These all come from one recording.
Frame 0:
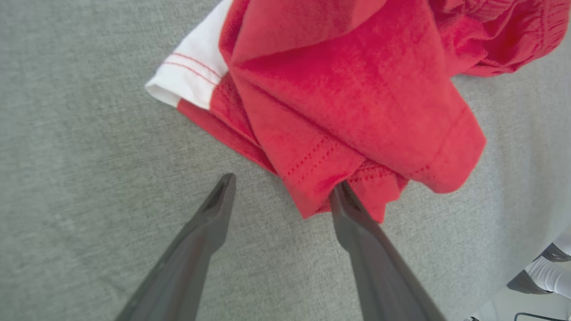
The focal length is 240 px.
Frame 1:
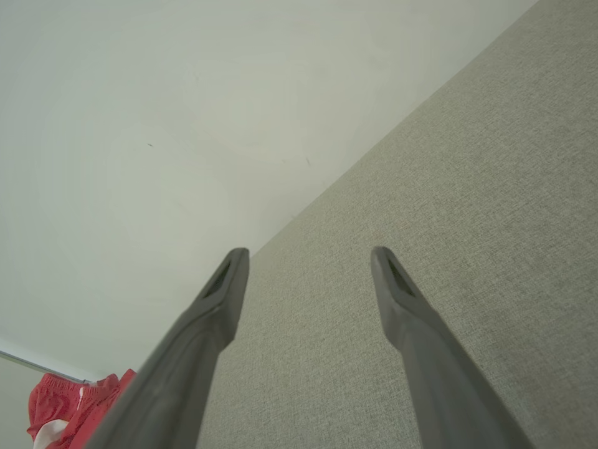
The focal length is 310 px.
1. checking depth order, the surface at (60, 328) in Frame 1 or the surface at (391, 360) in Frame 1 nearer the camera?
The surface at (391, 360) in Frame 1
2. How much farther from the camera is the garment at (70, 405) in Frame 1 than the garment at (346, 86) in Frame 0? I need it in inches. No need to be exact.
15 in
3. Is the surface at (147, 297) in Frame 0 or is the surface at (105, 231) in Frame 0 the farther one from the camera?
The surface at (105, 231) in Frame 0
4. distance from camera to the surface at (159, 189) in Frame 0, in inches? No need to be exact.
~4 in
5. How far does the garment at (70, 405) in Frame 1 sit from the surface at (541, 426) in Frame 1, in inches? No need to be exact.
~24 in
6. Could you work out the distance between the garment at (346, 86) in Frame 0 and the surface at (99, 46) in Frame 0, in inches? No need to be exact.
~4 in
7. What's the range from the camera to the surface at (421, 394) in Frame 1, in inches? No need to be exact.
~3 in
